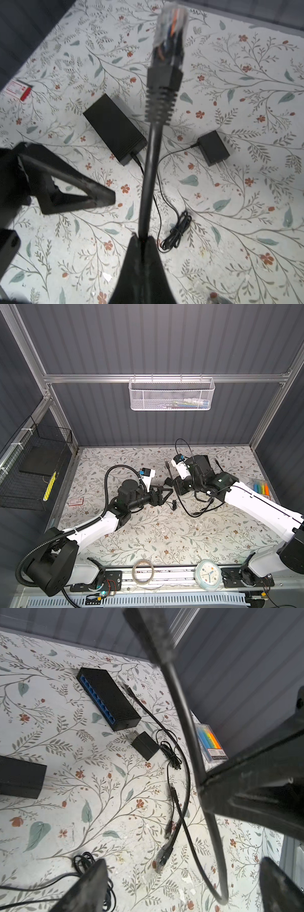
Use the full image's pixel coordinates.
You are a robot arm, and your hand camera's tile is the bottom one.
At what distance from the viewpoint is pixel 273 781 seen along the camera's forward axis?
0.085 m

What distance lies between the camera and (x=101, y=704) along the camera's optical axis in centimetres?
42.6

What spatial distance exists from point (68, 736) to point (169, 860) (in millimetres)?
251

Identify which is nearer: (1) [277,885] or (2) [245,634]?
(1) [277,885]

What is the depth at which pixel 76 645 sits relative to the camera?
1.722 feet

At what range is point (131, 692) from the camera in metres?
0.533

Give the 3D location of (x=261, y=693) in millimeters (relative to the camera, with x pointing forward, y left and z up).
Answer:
(577, -341, 196)

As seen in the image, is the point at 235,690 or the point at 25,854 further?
the point at 235,690

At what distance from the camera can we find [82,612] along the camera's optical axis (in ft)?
1.652

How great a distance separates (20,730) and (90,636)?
0.367 metres

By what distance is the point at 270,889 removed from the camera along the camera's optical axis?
76mm

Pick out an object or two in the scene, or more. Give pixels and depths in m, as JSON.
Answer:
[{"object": "switch", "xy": [110, 699], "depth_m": 0.436}]

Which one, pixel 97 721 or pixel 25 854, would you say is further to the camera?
pixel 97 721

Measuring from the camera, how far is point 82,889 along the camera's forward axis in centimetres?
7.9

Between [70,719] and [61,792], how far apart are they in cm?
13.6

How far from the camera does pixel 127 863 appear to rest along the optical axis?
0.294 meters

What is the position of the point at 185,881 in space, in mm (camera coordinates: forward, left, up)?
(322, -57, -182)

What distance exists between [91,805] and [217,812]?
246 millimetres
